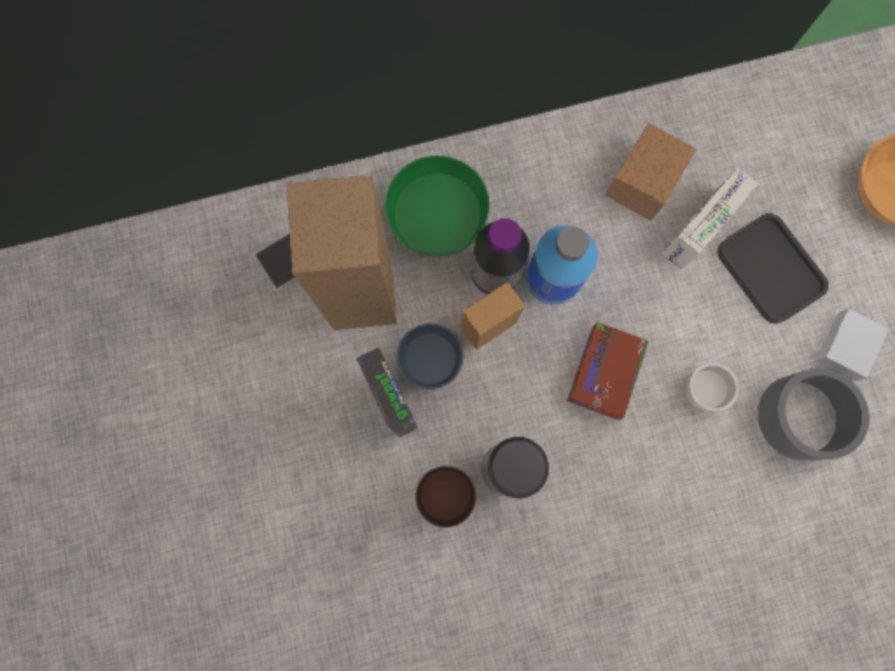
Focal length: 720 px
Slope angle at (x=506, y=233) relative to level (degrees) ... 0
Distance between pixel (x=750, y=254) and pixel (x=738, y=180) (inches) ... 3
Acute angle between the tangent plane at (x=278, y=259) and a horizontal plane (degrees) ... 0
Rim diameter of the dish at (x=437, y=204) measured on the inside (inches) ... 4
